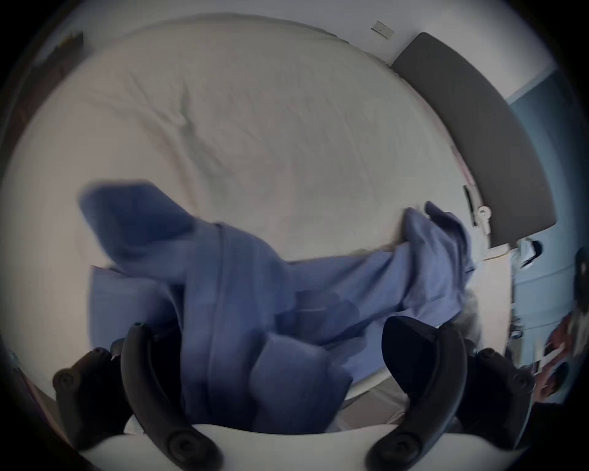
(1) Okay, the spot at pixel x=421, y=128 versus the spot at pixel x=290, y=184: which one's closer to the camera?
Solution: The spot at pixel x=290, y=184.
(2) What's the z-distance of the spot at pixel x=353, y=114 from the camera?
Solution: 0.228 metres.
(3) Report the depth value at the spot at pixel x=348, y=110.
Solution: 0.225 metres.
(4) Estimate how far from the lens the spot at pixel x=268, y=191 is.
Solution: 0.144 metres.
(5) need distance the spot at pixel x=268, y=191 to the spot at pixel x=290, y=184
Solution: 0.022 metres.
